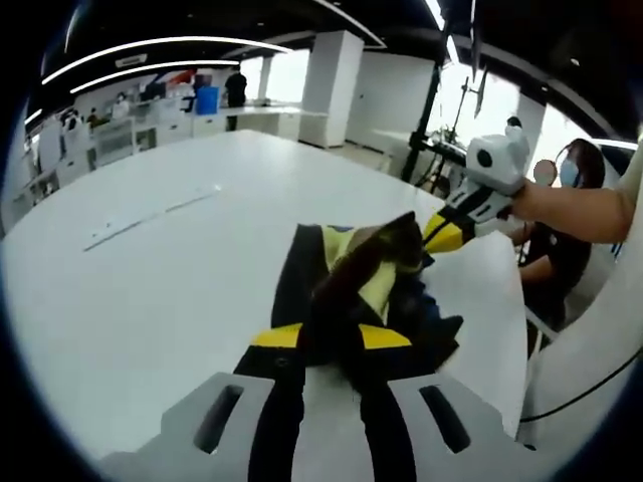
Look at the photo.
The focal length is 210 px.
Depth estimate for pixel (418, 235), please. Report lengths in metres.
It's about 0.193 metres away.
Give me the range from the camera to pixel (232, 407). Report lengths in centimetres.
I'd say 4.7 centimetres.
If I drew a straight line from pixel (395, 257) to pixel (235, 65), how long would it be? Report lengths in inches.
274.7 inches or so.
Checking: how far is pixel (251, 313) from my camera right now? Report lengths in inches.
Roughly 7.1 inches.
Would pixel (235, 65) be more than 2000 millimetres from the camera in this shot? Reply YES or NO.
YES.
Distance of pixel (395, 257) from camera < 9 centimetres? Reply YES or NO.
NO.
